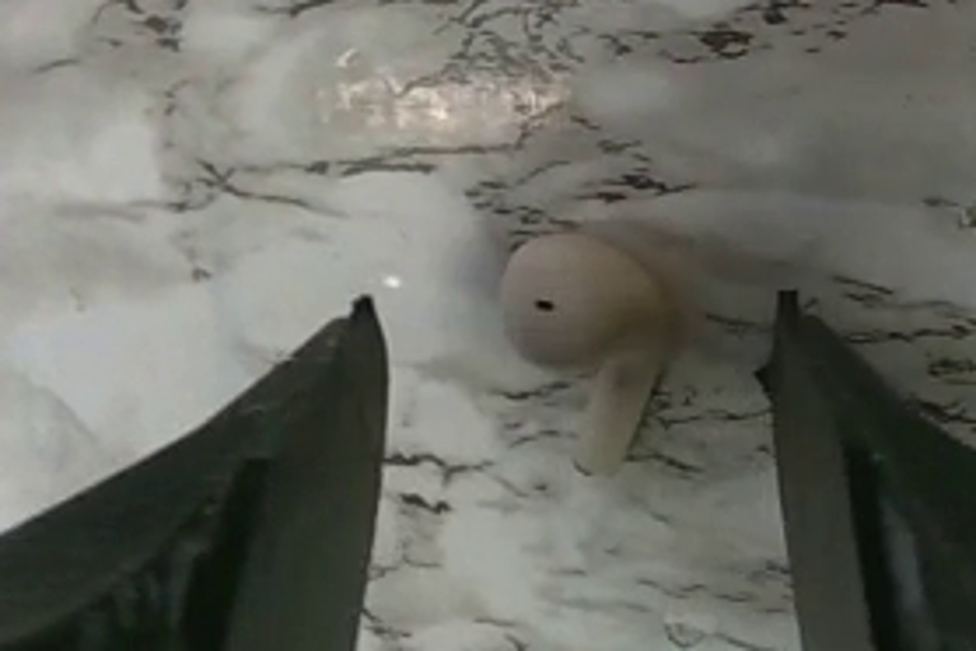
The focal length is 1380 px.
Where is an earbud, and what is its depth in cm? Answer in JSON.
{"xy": [582, 302], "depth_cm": 15.2}
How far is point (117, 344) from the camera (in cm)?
18.6
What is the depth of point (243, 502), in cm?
9.6
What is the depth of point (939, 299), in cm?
14.5
